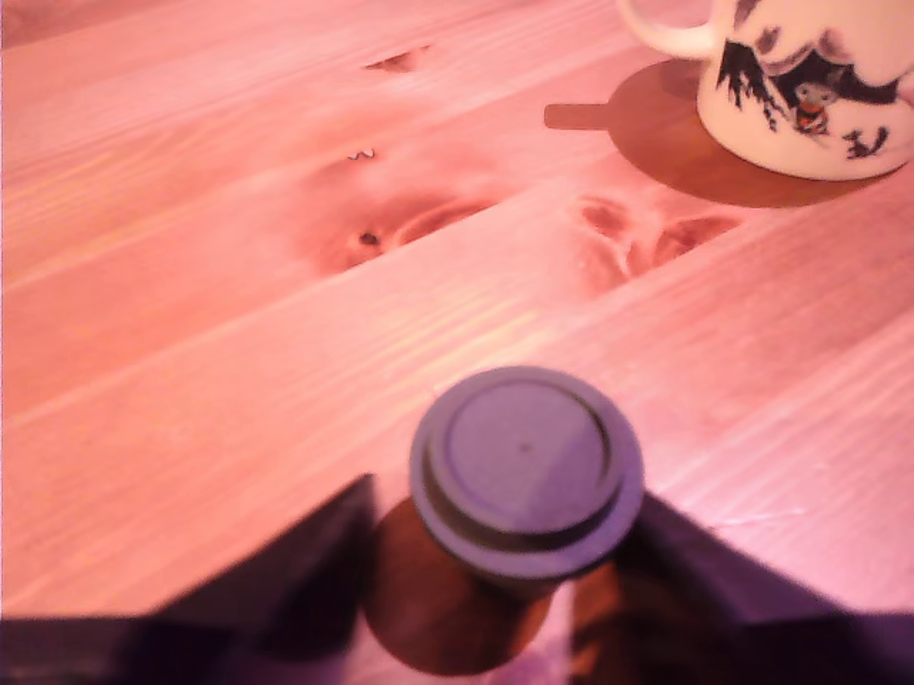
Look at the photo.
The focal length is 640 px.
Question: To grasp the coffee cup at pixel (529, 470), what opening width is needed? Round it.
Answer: Around 0.04 m across.

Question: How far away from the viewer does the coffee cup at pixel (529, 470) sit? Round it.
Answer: About 0.10 m from the camera.

